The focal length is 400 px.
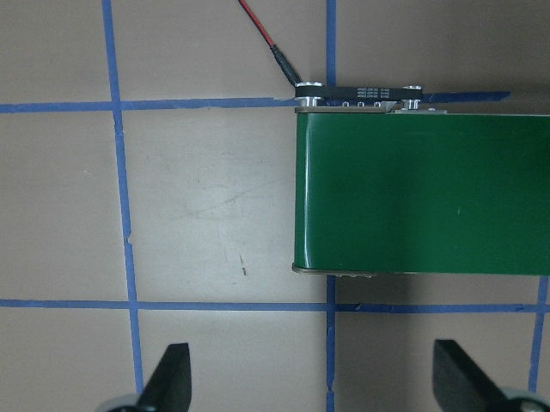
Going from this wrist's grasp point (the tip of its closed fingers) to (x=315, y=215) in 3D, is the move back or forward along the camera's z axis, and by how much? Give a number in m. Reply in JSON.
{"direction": "forward", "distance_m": 0.219}

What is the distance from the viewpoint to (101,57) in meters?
0.436

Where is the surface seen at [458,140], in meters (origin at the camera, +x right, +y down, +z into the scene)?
(0.165, -0.061, 0.362)

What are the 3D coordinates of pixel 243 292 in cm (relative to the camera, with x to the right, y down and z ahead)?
(-4.0, 10.1, 47.6)

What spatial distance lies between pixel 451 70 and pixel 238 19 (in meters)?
0.230

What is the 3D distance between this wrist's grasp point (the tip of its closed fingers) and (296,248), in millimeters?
231

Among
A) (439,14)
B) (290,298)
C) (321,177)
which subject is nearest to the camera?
(321,177)

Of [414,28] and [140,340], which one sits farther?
[140,340]

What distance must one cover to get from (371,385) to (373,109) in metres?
0.335

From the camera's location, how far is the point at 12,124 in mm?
455

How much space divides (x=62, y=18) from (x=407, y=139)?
386 millimetres

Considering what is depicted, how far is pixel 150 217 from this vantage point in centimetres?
46.6

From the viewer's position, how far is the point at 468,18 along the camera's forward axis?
406 millimetres

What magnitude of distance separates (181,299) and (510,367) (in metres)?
0.401

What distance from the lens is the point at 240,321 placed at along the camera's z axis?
0.483 m

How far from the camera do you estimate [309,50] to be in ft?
1.382

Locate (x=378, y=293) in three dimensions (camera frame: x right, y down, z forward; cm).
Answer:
(11.8, 10.0, 46.5)

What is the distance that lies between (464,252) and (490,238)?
0.027 metres

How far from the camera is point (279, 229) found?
459mm

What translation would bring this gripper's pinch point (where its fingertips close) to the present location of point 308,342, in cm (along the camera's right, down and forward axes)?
(2.6, 10.5, 32.2)

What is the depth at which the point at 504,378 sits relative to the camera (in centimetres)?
47.5

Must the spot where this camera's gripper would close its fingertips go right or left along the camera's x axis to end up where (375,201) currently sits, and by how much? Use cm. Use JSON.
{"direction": "right", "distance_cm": 8.0}

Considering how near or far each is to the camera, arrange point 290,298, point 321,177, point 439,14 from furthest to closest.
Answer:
point 290,298, point 439,14, point 321,177

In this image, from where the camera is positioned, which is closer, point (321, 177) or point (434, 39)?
point (321, 177)

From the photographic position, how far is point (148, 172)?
45.6cm

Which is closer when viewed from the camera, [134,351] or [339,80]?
[339,80]

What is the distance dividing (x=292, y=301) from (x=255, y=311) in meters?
0.046
